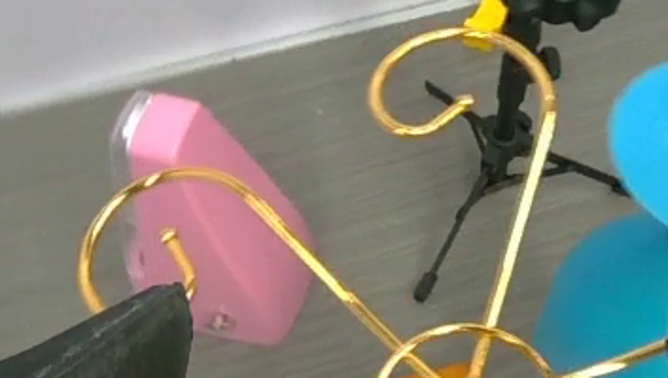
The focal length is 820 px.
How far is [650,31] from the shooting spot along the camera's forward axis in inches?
27.34

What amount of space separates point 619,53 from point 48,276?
490mm

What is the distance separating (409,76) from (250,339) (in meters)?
0.258

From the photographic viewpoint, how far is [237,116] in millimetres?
680

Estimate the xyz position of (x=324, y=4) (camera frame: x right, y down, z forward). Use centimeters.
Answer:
(-0.5, -15.7, 71.0)

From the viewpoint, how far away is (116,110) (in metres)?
0.693

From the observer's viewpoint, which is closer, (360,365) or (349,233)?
(360,365)

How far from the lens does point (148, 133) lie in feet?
1.428

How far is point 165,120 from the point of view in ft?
1.436

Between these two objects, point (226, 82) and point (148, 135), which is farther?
point (226, 82)

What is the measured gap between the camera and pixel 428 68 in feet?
2.266

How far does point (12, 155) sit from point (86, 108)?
67 millimetres

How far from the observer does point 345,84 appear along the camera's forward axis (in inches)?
27.11

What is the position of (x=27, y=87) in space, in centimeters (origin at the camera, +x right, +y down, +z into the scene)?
(-24.5, -8.2, 70.1)

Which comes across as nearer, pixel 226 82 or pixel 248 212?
pixel 248 212

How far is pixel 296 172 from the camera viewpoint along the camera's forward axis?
25.56 inches

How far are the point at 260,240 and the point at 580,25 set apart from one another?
0.232m
